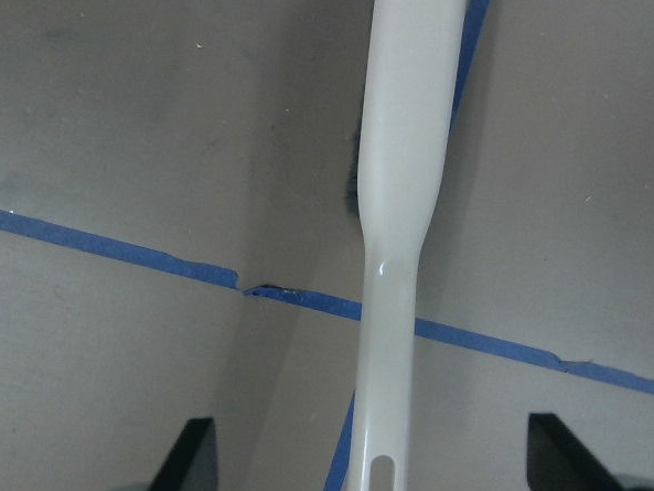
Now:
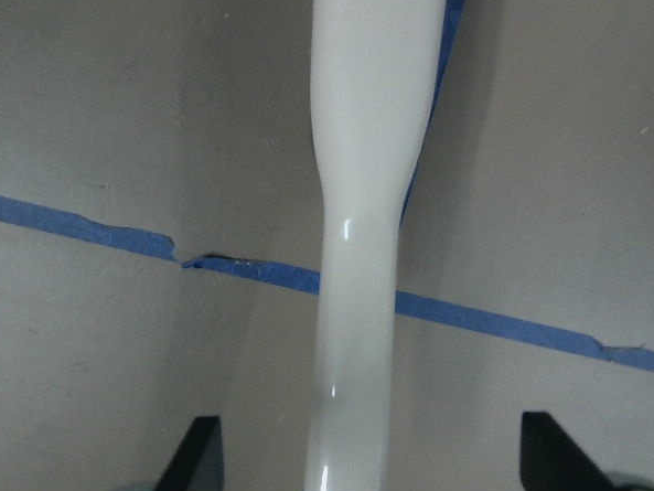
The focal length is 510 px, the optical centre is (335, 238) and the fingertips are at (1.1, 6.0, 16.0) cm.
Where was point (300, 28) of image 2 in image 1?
[341, 120]
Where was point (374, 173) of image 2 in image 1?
[401, 229]
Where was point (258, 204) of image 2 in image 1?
[303, 247]
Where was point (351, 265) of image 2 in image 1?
[383, 296]
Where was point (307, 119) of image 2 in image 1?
[343, 186]
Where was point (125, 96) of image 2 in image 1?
[208, 165]
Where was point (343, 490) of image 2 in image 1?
[379, 455]
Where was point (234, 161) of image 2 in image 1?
[287, 215]
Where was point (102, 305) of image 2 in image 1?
[178, 322]
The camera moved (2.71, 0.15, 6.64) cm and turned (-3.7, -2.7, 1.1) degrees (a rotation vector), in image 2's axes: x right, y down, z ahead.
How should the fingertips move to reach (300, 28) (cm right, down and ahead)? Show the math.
Match in image 1: (341, 120)
Lens distortion: small
Without the rotation = (341, 120) rotated by (3.7, 2.7, -1.1) degrees = (363, 84)
Shift in x = 363 − 300 = 63 px
Pixels from centre = 363 − 335 = 28 px
Depth = (focal length × move right − pixels from centre × move ahead) ÷ shift = (510 × 2.71 − 28 × 6.64) ÷ 63 = (1382.1 − 185.92) ÷ 63 = 1196.18 ÷ 63 = 19.0 cm
Right of the camera = (x − centre x) × depth ÷ focal length = (300 − 335) × 19.0 ÷ 510 = -1.3 cm
Down from the camera = (y − centre y) × depth ÷ focal length = (28 − 238) × 19.0 ÷ 510 = -7.8 cm
Offset = (right, down, depth) − fingertips = (-1.3, -7.8, 19.0) − (1.1, 6.0, 16.0) = (-2.4, -13.8, 3.0) cm
If I closed now, would that point be between the fingertips? no
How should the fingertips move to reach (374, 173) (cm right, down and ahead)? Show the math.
Match in image 1: (401, 229)
Lens distortion: small
Without the rotation = (401, 229) rotated by (3.7, 2.7, -1.1) degrees = (425, 194)
Shift in x = 425 − 374 = 51 px
Pixels from centre = 425 − 335 = 90 px
Depth = (focal length × move right − pixels from centre × move ahead) ÷ shift = (510 × 2.71 − 90 × 6.64) ÷ 51 = (1382.1 − 597.6) ÷ 51 = 784.5 ÷ 51 = 15.4 cm
Right of the camera = (x − centre x) × depth ÷ focal length = (374 − 335) × 15.4 ÷ 510 = 1.2 cm
Down from the camera = (y − centre y) × depth ÷ focal length = (173 − 238) × 15.4 ÷ 510 = -2.0 cm
Offset = (right, down, depth) − fingertips = (1.2, -2.0, 15.4) − (1.1, 6.0, 16.0) = (0.1, -8.0, -0.6) cm
If I closed now, would that point be between the fingertips? no
